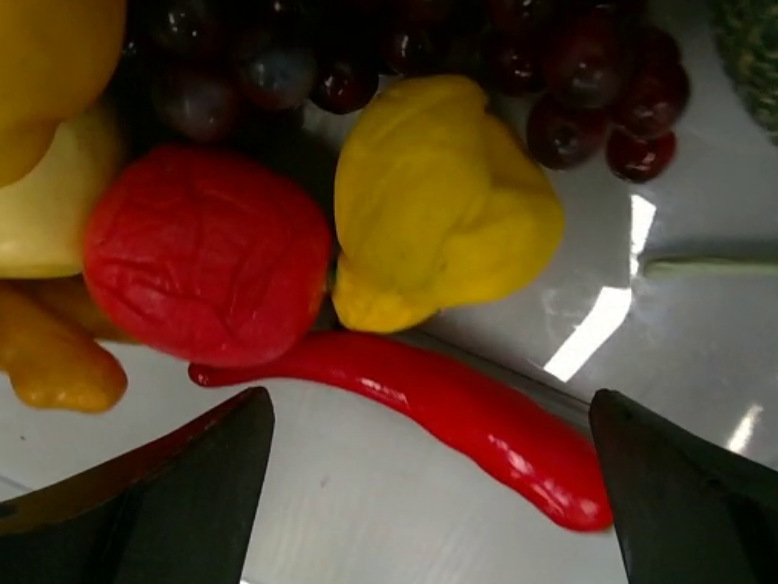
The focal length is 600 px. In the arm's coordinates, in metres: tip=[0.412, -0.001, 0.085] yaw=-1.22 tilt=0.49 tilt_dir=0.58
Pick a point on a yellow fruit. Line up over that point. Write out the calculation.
Yellow fruit: pixel (450, 219)
Where the gripper would land: (462, 309)
Gap right in the image ≈ 0.002 m
Gap up in the image ≈ 0.046 m
Image right, in the arm's axes = (cos(yaw), sin(yaw)) = (cos(-1.22), sin(-1.22)) = (0.344, -0.939)
Image up, in the arm's axes = (-sin(yaw), cos(yaw)) = (0.939, 0.344)
Move = gap right × image right + gap up × image up = 0.002 × (0.344, -0.939) + 0.046 × (0.939, 0.344) = (0.044, 0.014) m
Goal = tip + move = (0.412, -0.001) + (0.044, 0.014) = (0.456, 0.013) m
Distance to move = √(0.044² + 0.014²) = 0.046 m
Lined up to begin with (within 0.02 m)? 0.046 ≥ 0.02, so no
